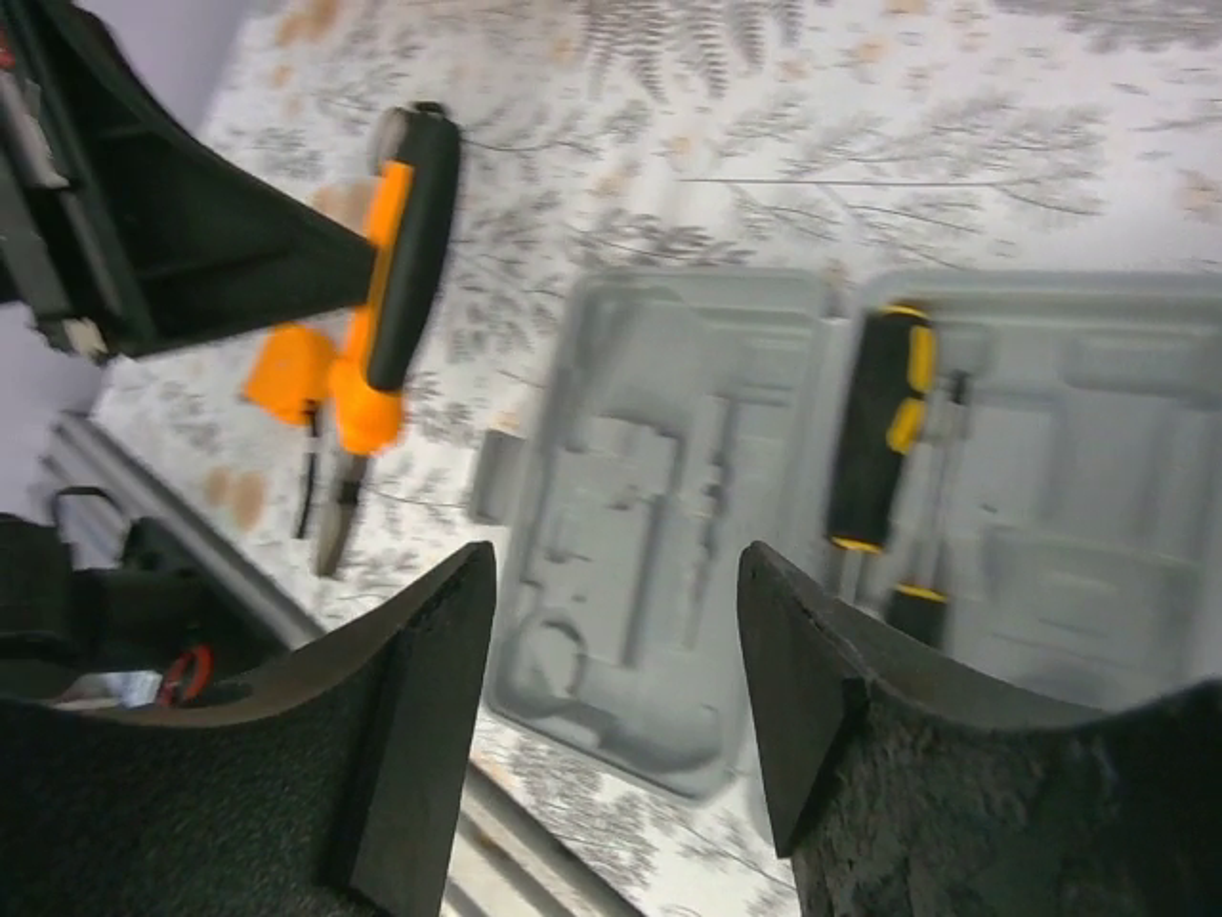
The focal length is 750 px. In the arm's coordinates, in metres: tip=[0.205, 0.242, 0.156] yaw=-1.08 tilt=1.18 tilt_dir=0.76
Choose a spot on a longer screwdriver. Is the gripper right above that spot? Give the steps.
Longer screwdriver: pixel (409, 218)
Where the gripper would land: (844, 594)
Offset right in the picture ≈ -0.072 m
Offset up in the picture ≈ 0.102 m
Picture right, in the arm's axes = (cos(yaw), sin(yaw)) = (cos(-1.08), sin(-1.08)) = (0.471, -0.882)
Picture up, in the arm's axes = (-sin(yaw), cos(yaw)) = (0.882, 0.471)
Move = offset right · picture right + offset up · picture up = -0.072 · (0.471, -0.882) + 0.102 · (0.882, 0.471) = (0.056, 0.112) m
Goal = tip + move = (0.205, 0.242) + (0.056, 0.112) = (0.261, 0.354) m
Distance to move = √(0.056² + 0.112²) = 0.125 m
Lined up (within 0.02 m)? 0.125 ≥ 0.02, so no
